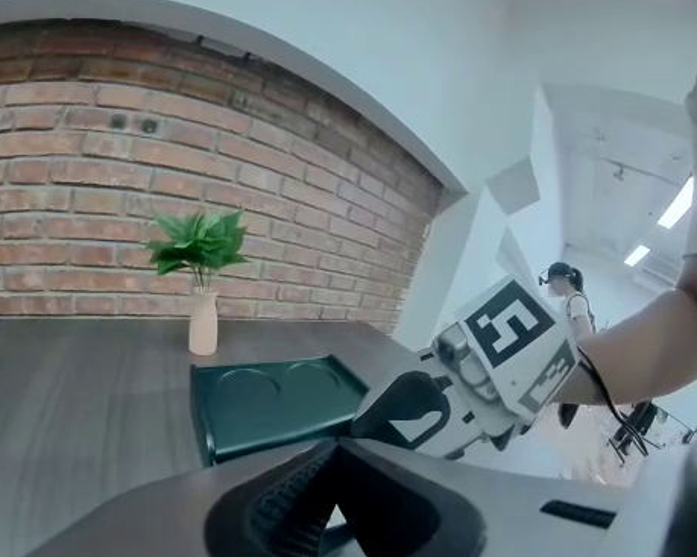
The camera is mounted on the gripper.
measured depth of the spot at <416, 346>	1.029 m
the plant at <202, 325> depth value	0.389 m
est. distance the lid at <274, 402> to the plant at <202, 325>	0.249 m
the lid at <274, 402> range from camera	0.247 m
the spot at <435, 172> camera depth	0.888 m
